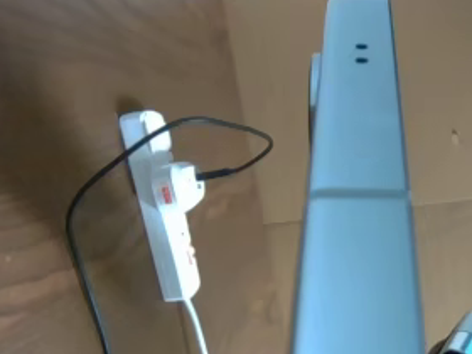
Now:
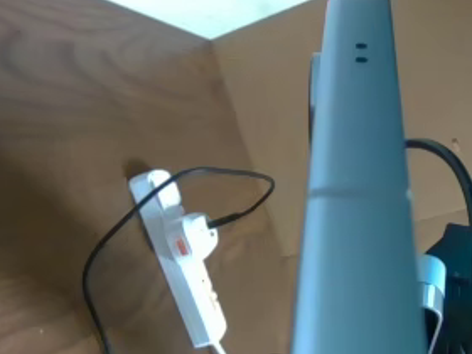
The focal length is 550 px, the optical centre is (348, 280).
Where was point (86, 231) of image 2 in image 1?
[72, 161]
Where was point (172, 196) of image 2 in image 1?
[163, 142]
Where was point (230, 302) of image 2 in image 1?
[206, 260]
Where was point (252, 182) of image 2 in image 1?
[246, 141]
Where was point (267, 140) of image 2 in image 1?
[264, 102]
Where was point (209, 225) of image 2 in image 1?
[198, 176]
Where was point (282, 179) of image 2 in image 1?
[278, 143]
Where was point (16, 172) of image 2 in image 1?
[2, 85]
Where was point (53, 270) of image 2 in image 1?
[29, 196]
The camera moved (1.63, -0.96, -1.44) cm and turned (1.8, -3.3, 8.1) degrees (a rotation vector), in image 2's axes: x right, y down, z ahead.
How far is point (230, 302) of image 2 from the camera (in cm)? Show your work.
Match in image 1: (206, 260)
Lens distortion: small
Corrected for the turn = (206, 260) rotated by (-1.8, 3.3, -8.1) degrees = (239, 295)
Disparity in x = 239 - 230 = 9 px, too small to triangulate
Estimated depth ~ 76.7 cm
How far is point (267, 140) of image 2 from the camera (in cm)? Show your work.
Match in image 1: (264, 102)
Lens distortion: small
Corrected for the turn = (264, 102) rotated by (-1.8, 3.3, -8.1) degrees = (274, 133)
Disparity in x = 274 - 267 = 7 px, too small to triangulate
Estimated depth ~ 99.4 cm
